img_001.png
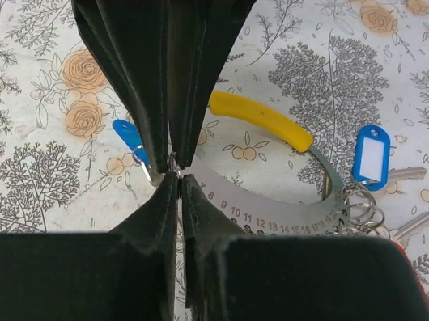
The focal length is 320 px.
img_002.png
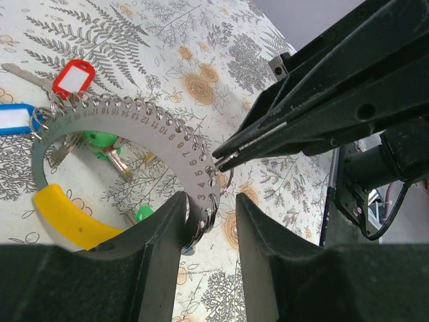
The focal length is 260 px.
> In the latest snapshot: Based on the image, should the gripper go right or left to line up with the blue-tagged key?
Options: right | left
left
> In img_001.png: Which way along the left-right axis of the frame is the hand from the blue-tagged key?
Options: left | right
left
